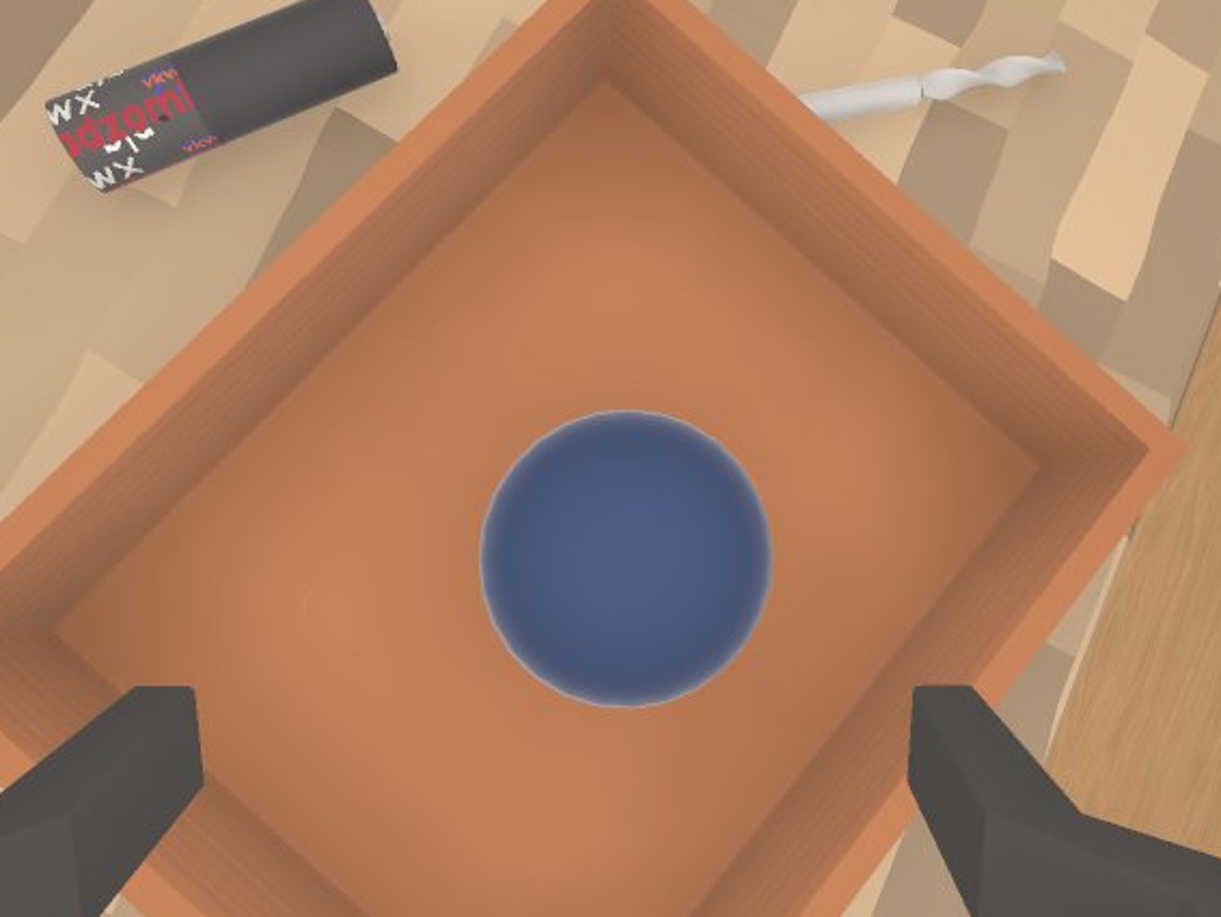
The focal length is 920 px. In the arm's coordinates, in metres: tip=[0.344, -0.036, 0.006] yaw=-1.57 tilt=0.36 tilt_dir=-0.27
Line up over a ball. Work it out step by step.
Ball: pixel (626, 559)
Spot straight below the gripper: (555, 672)
Error right in the picture ≈ 0.011 m
Error up in the picture ≈ 0.020 m
Picture right, in the arm's axes = (cos(yaw), sin(yaw)) = (cos(-1.57), sin(-1.57)) = (0.001, -1.000)
Picture up, in the arm's axes = (-sin(yaw), cos(yaw)) = (1.000, 0.001)
Move = error right * picture right + error up * picture up = 0.011 * (0.001, -1.000) + 0.020 * (1.000, 0.001) = (0.020, -0.011) m
New position = tip + move = (0.344, -0.036) + (0.020, -0.011) = (0.364, -0.047) m
Length of the move = sqrt(0.020^2 + (-0.011)^2) = 0.023 m
Lined up already (within 0.02 m)? 0.023 >= 0.02, so no
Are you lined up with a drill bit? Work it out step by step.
Drill bit: pixel (924, 87)
Spot straight below the gripper: (555, 672)
Error right in the picture ≈ 0.090 m
Error up in the picture ≈ 0.136 m
Picture right, in the arm's axes = (cos(yaw), sin(yaw)) = (cos(-1.57), sin(-1.57)) = (0.001, -1.000)
Picture up, in the arm's axes = (-sin(yaw), cos(yaw)) = (1.000, 0.001)
Move = error right * picture right + error up * picture up = 0.090 * (0.001, -1.000) + 0.136 * (1.000, 0.001) = (0.136, -0.090) m
New position = tip + move = (0.344, -0.036) + (0.136, -0.090) = (0.480, -0.126) m
Length of the move = sqrt(0.136^2 + (-0.090)^2) = 0.163 m
Lined up (within 0.02 m)? 0.163 >= 0.02, so no
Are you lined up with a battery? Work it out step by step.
Battery: pixel (223, 87)
Spot straight below the gripper: (555, 672)
Error right in the picture ≈ -0.072 m
Error up in the picture ≈ 0.119 m
Picture right, in the arm's axes = (cos(yaw), sin(yaw)) = (cos(-1.57), sin(-1.57)) = (0.001, -1.000)
Picture up, in the arm's axes = (-sin(yaw), cos(yaw)) = (1.000, 0.001)
Move = error right * picture right + error up * picture up = -0.072 * (0.001, -1.000) + 0.119 * (1.000, 0.001) = (0.119, 0.072) m
New position = tip + move = (0.344, -0.036) + (0.119, 0.072) = (0.463, 0.036) m
Length of the move = sqrt(0.119^2 + 0.072^2) = 0.139 m
Lined up (within 0.02 m)? 0.139 >= 0.02, so no
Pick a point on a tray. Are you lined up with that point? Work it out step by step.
Tray: pixel (393, 441)
Spot straight below the gripper: (555, 672)
Error right in the picture ≈ -0.037 m
Error up in the picture ≈ 0.045 m
Picture right, in the arm's axes = (cos(yaw), sin(yaw)) = (cos(-1.57), sin(-1.57)) = (0.001, -1.000)
Picture up, in the arm's axes = (-sin(yaw), cos(yaw)) = (1.000, 0.001)
Move = error right * picture right + error up * picture up = -0.037 * (0.001, -1.000) + 0.045 * (1.000, 0.001) = (0.045, 0.037) m
New position = tip + move = (0.344, -0.036) + (0.045, 0.037) = (0.389, 0.001) m
Length of the move = sqrt(0.045^2 + 0.037^2) = 0.058 m
Lined up (within 0.02 m)? 0.058 >= 0.02, so no
